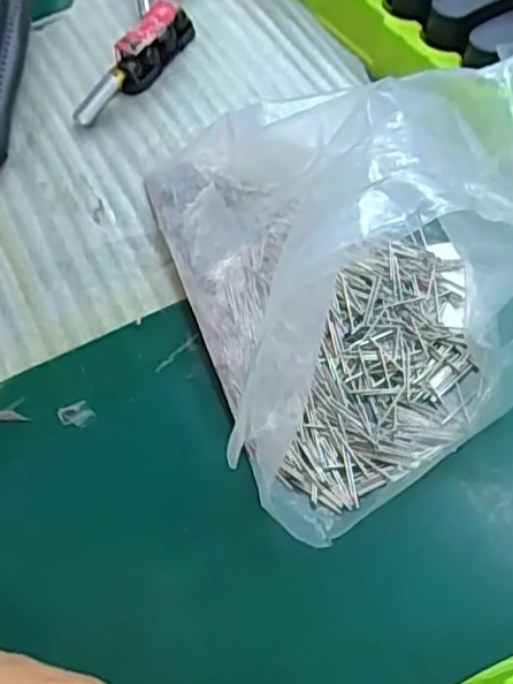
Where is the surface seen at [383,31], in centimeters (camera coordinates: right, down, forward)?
(6.4, -15.3, 35.9)

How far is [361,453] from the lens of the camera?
0.26 m

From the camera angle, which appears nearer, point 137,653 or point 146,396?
point 137,653

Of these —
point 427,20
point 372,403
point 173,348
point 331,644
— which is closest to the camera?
point 331,644

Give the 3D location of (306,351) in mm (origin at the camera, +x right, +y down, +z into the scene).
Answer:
(21, 4, 282)

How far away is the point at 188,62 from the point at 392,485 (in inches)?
10.41

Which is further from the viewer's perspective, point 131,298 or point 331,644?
point 131,298

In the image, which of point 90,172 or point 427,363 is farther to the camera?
point 90,172

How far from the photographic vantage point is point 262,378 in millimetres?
278

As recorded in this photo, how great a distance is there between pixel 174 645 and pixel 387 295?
16.4 centimetres

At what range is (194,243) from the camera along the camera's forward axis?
1.028ft

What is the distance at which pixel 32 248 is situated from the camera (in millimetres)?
332

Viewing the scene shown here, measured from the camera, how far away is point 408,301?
0.30m

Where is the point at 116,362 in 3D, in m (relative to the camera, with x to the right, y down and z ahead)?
(-0.059, 0.009, 0.299)

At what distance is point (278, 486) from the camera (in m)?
0.25

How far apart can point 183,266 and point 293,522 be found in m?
0.13

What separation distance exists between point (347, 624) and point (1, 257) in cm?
22.4

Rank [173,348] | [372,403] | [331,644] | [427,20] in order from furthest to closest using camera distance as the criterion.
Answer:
[427,20]
[173,348]
[372,403]
[331,644]

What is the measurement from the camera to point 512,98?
282 mm

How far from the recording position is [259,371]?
11.02 inches

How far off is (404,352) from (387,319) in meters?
0.02

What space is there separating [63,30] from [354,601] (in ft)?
1.16

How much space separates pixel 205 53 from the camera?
1.311 ft
